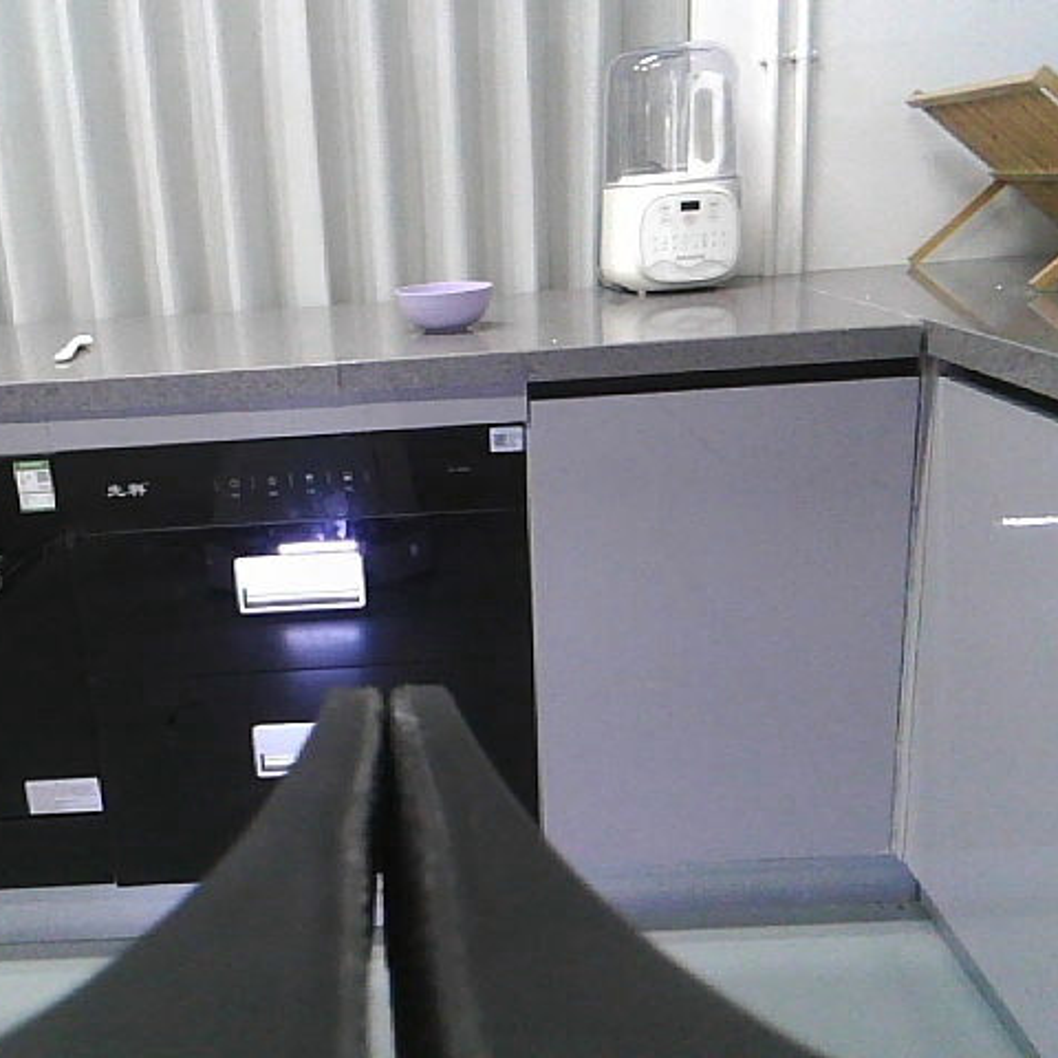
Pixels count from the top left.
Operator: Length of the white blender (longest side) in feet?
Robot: 1.2
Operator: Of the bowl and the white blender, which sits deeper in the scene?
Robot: white blender
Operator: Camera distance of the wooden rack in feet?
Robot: 4.9
